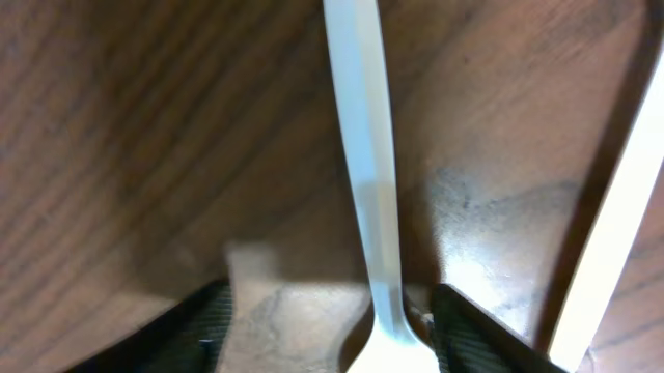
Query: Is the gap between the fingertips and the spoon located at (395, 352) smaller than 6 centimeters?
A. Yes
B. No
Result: A
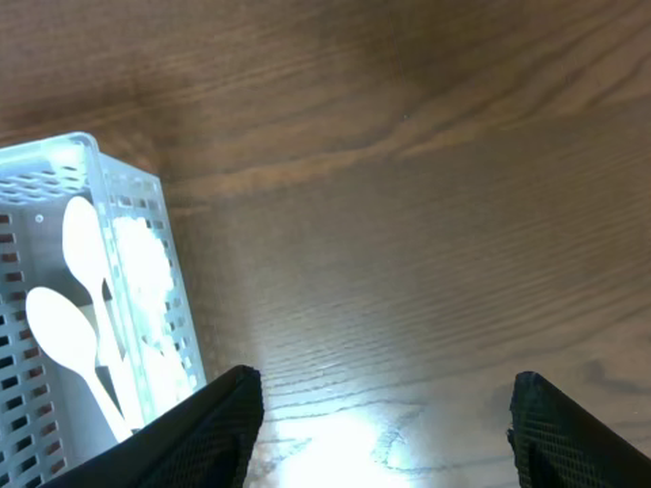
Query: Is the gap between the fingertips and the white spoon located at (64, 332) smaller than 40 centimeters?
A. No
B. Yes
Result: B
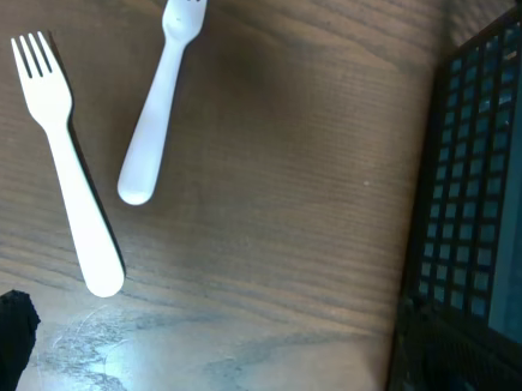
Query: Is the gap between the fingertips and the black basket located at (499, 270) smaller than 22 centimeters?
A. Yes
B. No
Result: A
